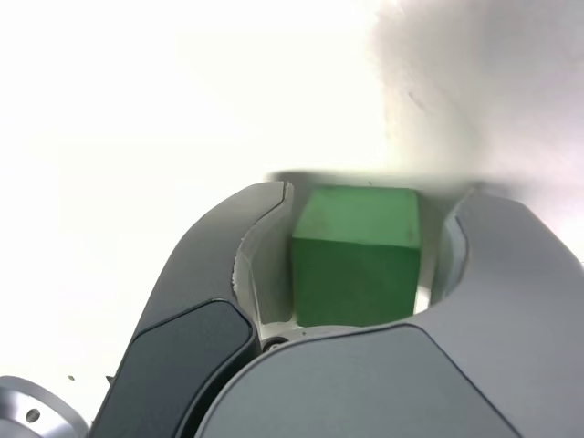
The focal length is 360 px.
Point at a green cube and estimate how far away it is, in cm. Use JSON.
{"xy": [356, 237], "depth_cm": 10.8}
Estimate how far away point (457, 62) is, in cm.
10.9
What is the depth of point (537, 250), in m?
0.073
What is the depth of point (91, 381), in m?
0.287
